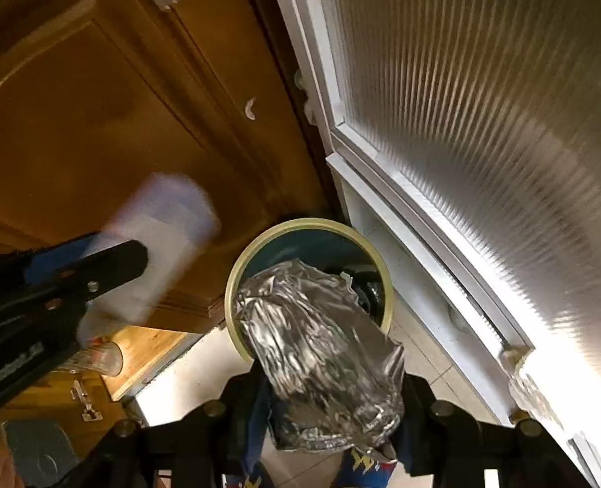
Tell me how far into the scene the spot at pixel <566, 191> sits, measured from the camera. A rough figure will do. Tell me briefly.
Around 3 inches.
Please compute the straight-line distance between the spot at pixel <489, 282> and the spot at pixel <235, 215>. A rough figure will do. Tell me briefly.
It comes to 12 inches.
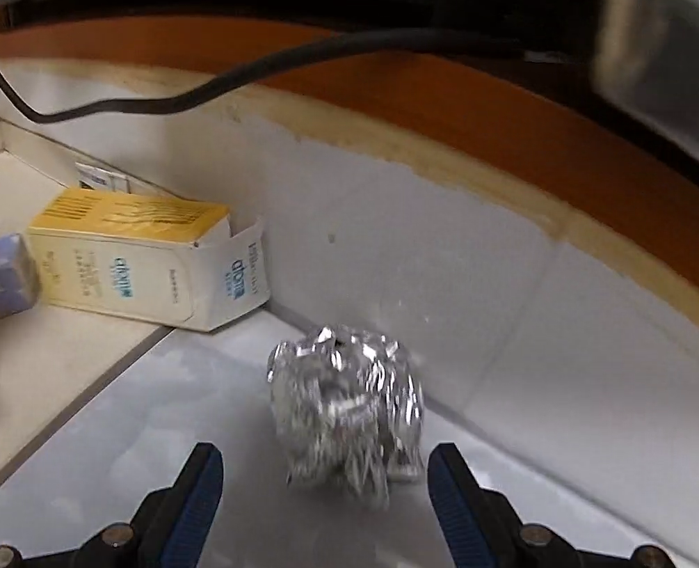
Tell me how far into the scene the spot at pixel <441, 69> sits, measured from the camera. A rough figure will do. Tell me briefly.
Around 4 inches.
Please compute the straight-line distance between the spot at pixel <104, 311> and the spot at pixel <67, 223>. A rough figure will do. Tell me briefly.
It comes to 2 inches.
